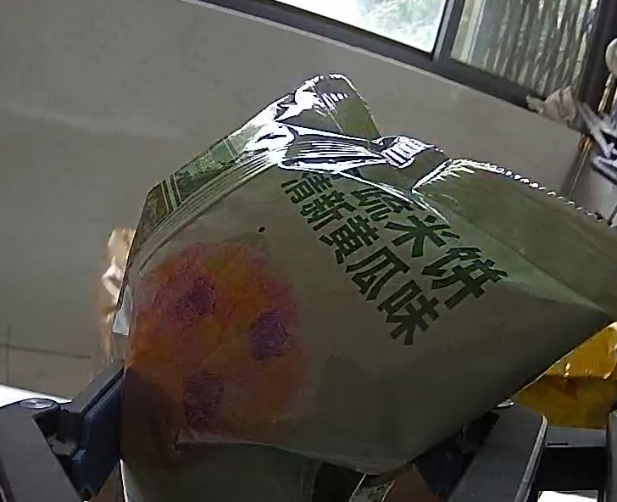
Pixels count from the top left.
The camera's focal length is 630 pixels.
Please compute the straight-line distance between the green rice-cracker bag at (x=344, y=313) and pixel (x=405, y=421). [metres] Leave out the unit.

0.020

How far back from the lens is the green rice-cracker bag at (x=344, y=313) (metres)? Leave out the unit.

0.098

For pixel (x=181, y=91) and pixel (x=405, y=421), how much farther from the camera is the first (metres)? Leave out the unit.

1.421

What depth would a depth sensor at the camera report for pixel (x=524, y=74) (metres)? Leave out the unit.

2.152

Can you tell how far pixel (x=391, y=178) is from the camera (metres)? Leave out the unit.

0.112

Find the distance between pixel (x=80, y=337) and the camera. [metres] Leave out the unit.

1.637

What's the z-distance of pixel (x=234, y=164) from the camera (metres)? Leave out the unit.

0.121

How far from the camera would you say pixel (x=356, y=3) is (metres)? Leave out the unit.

1.782

